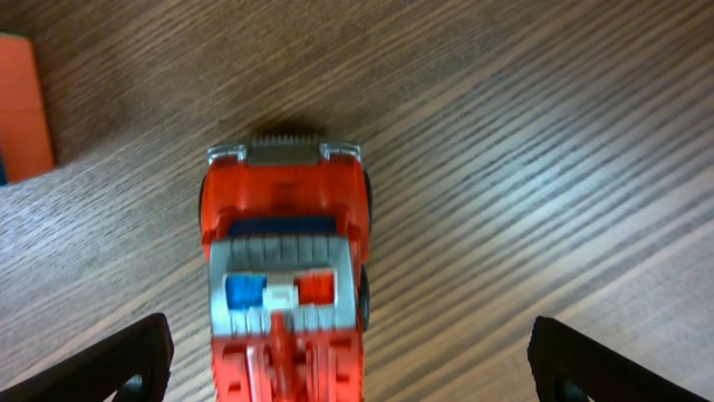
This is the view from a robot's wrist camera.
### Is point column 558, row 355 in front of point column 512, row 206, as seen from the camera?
Yes.

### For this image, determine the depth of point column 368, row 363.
It's 19.5 cm away.

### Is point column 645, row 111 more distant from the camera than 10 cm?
Yes.

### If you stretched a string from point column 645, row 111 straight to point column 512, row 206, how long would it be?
Somewhere around 7.5 cm.

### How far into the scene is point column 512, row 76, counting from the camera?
15.7 cm from the camera.

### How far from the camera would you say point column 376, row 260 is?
17.7 cm from the camera.

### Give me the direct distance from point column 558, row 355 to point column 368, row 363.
Close to 13.0 cm.

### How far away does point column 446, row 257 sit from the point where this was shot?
Approximately 18.1 cm.

